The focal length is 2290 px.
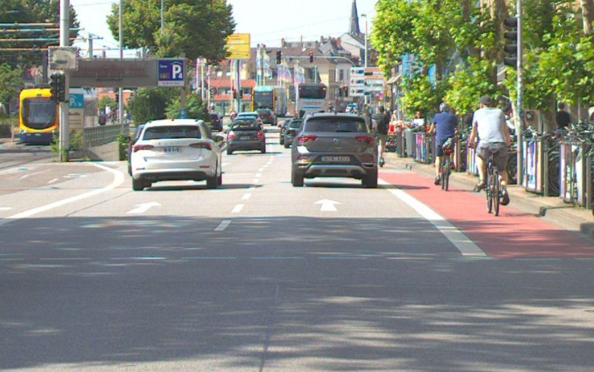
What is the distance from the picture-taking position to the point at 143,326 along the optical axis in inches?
622

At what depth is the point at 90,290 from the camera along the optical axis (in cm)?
1900

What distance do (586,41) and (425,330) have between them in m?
27.8

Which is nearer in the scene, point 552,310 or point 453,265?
point 552,310

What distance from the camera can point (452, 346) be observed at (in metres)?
14.9

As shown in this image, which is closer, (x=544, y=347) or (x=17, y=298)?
(x=544, y=347)

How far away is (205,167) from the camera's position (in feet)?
153

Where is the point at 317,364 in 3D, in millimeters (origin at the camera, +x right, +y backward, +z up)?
(124, -13733, -1056)

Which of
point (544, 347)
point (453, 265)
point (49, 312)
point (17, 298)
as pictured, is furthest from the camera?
point (453, 265)

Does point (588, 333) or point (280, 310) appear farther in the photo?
point (280, 310)

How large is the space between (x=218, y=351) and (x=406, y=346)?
1.37m

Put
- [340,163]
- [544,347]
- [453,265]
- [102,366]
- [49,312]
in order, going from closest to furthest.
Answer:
[102,366] → [544,347] → [49,312] → [453,265] → [340,163]

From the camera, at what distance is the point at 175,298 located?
59.6 ft

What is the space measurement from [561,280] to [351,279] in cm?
195

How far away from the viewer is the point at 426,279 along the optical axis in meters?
20.2

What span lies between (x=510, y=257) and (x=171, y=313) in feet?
24.6

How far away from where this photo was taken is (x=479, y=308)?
17850 millimetres

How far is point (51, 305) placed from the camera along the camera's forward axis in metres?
17.5

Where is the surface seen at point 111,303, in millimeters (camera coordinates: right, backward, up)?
(-1416, -17569, -893)

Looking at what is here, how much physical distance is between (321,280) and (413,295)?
153 centimetres

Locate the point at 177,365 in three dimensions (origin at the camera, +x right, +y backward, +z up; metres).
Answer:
(-0.70, -13.53, -1.05)

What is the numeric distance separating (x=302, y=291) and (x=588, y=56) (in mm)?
25172

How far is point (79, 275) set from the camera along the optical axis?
66.7 feet
